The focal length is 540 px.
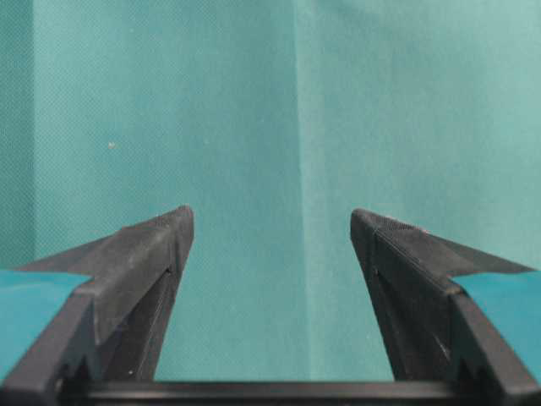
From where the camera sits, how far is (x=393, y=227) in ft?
0.459

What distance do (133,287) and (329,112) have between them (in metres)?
0.165

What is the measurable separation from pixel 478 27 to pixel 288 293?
16.0 cm

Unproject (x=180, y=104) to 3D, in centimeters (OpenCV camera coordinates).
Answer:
(-3.7, -4.4, 24.8)

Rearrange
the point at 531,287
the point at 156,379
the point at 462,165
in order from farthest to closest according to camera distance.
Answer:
the point at 462,165, the point at 156,379, the point at 531,287

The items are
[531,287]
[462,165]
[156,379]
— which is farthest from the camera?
[462,165]

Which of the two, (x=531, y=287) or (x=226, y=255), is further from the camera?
(x=226, y=255)

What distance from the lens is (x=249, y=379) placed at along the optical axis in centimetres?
23.8

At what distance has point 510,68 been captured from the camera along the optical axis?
26.3cm

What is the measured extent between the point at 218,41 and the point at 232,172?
0.207 feet

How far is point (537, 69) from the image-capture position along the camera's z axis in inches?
10.41

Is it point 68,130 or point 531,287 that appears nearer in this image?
point 531,287

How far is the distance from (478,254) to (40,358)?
0.294 feet

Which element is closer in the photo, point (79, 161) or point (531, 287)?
point (531, 287)

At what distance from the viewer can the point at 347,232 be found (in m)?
0.248

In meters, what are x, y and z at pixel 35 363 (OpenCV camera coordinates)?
(-0.034, 0.025, 0.081)

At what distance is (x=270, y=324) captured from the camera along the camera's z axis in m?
0.241

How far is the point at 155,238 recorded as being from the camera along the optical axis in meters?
0.127

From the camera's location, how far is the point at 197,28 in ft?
0.829

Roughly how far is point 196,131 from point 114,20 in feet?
0.212

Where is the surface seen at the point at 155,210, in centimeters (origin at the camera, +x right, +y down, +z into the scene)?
(-4.7, 0.5, 24.2)

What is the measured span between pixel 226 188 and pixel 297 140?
40mm

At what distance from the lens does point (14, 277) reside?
0.318 feet
